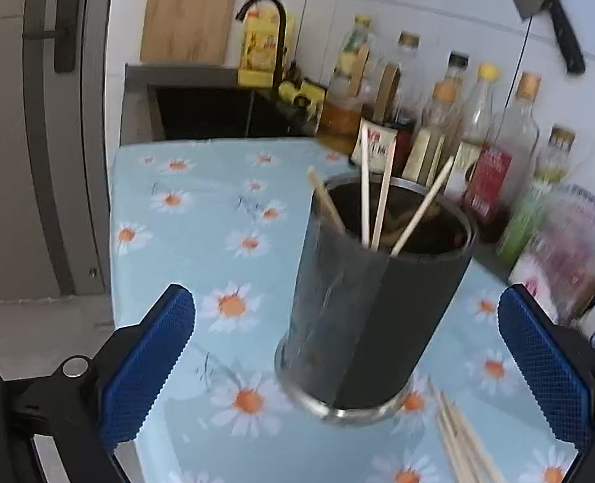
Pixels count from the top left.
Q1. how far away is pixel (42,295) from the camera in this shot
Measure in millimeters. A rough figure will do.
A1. 1280 millimetres.

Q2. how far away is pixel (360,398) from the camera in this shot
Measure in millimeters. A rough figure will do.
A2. 263 millimetres.

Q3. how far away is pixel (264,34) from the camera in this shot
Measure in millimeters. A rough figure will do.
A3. 971 millimetres.

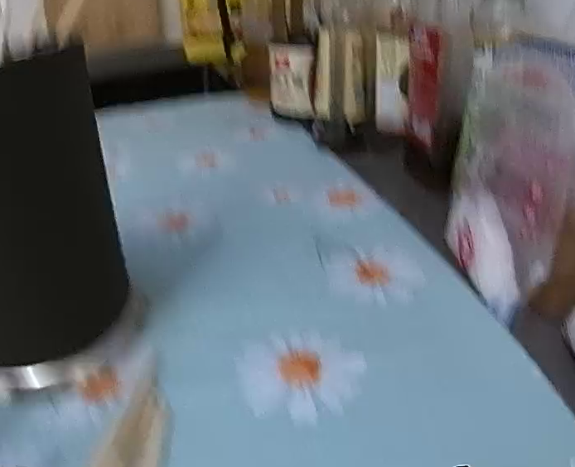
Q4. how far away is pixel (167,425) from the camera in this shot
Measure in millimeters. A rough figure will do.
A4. 215 millimetres.

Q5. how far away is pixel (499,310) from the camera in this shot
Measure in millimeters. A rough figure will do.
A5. 276 millimetres.

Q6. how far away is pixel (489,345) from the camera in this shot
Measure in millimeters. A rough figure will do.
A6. 259 millimetres.

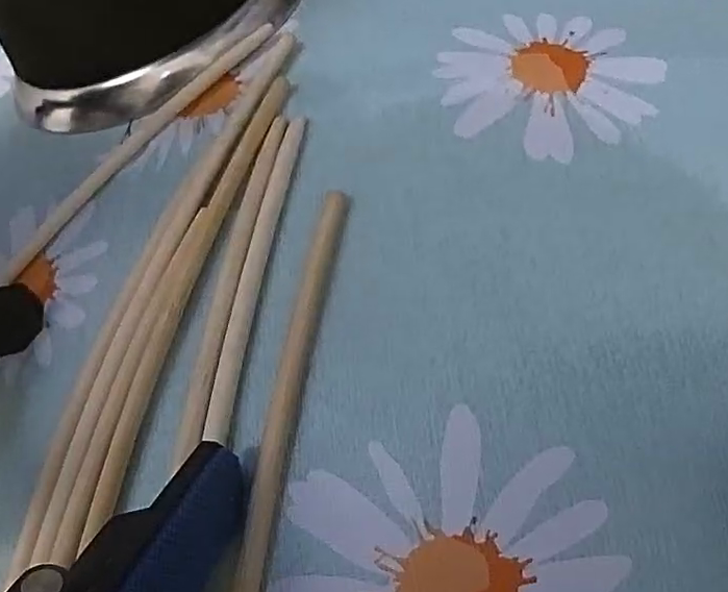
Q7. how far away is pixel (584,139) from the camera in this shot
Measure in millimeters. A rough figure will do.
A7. 149 millimetres.

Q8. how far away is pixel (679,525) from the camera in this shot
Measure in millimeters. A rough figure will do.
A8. 102 millimetres.

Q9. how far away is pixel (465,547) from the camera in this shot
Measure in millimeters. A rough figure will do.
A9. 109 millimetres.

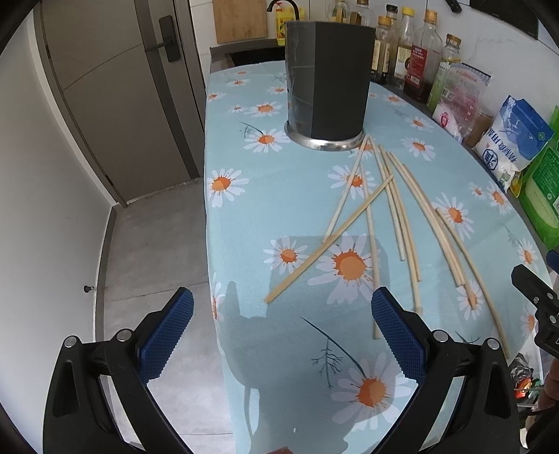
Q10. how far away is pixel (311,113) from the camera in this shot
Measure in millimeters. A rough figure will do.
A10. 239 millimetres.

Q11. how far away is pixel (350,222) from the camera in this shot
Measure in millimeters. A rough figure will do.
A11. 201 millimetres.

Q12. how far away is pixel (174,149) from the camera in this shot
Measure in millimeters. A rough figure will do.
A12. 1266 millimetres.

